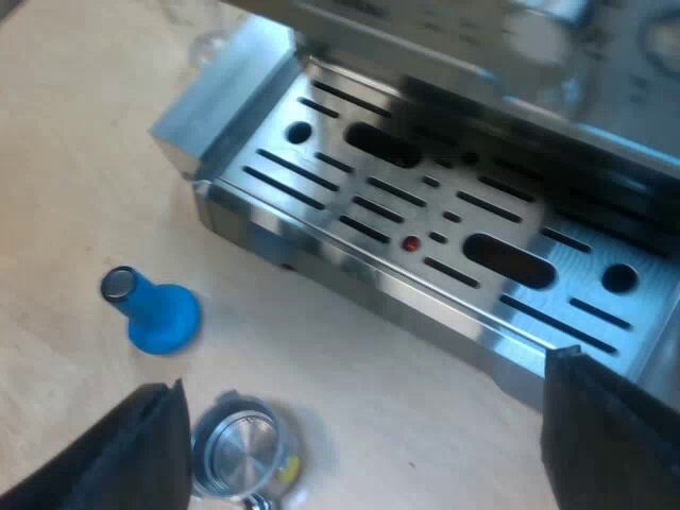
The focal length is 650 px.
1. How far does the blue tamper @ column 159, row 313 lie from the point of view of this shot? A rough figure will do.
Roughly 43 cm.
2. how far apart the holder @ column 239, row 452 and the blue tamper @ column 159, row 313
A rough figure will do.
Roughly 11 cm.
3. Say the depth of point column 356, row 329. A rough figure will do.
Roughly 43 cm.
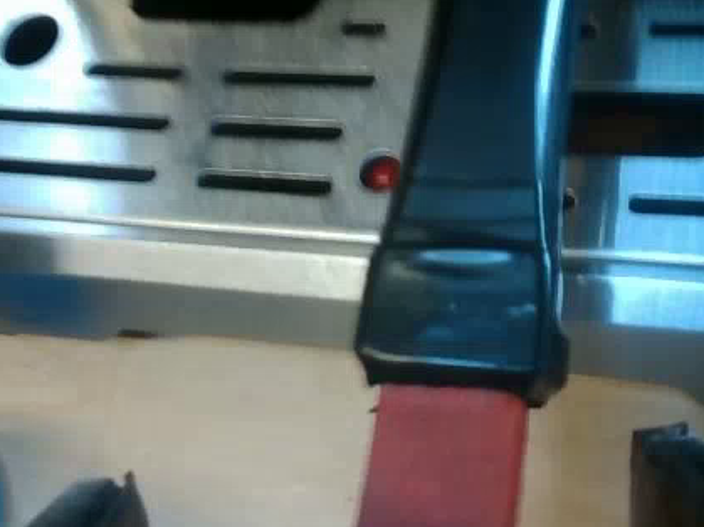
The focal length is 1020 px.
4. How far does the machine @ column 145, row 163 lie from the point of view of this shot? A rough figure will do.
Roughly 28 cm.
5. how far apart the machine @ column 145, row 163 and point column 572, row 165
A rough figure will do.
Roughly 11 cm.
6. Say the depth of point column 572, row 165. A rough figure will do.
Roughly 25 cm.
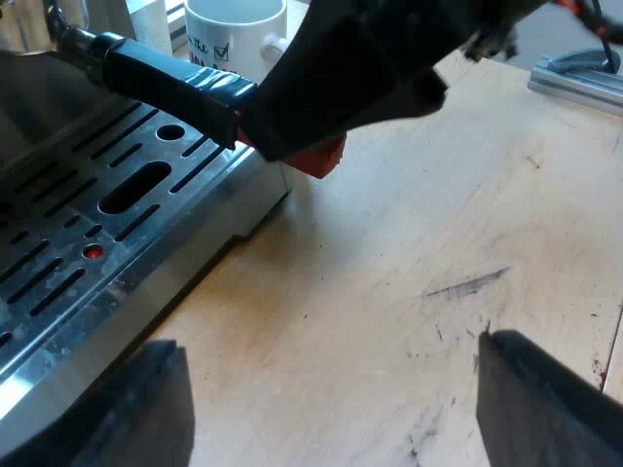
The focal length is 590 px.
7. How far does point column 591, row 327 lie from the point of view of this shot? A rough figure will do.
Roughly 38 cm.
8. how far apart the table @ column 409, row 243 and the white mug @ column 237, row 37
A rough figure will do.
Roughly 20 cm.
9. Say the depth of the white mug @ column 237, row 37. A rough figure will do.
Roughly 45 cm.
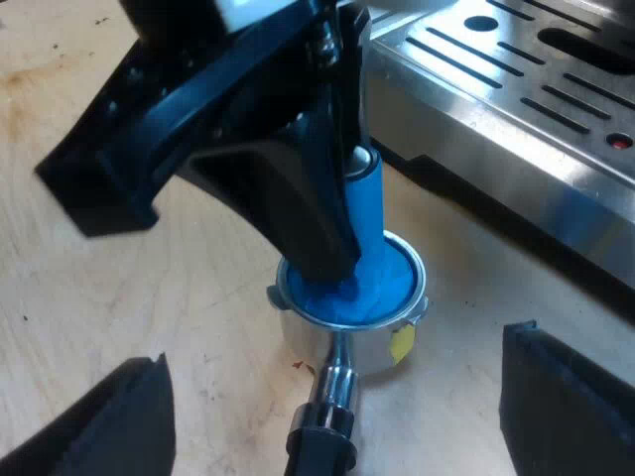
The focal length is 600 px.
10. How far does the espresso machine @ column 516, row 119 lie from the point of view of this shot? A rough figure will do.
Roughly 28 cm.
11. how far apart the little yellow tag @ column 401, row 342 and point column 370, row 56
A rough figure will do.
Roughly 17 cm.
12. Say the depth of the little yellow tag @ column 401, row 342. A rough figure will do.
Roughly 24 cm.
